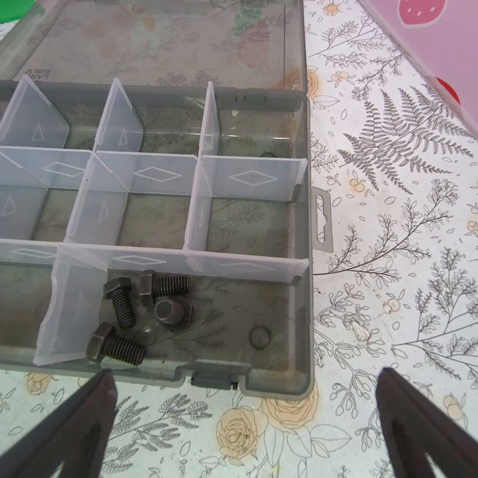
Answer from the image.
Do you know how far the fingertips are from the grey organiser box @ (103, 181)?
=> 168 mm
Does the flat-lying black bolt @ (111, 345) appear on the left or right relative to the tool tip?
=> Left
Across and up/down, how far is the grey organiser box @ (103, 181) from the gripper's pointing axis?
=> 106 mm to the left; 33 mm up
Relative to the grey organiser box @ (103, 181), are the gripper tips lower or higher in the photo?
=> Lower
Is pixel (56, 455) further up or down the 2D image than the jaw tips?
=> Down
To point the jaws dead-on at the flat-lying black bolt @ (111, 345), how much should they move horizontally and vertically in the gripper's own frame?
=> 90 mm to the left; 53 mm down
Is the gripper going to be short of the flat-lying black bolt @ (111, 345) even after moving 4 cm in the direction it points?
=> Yes
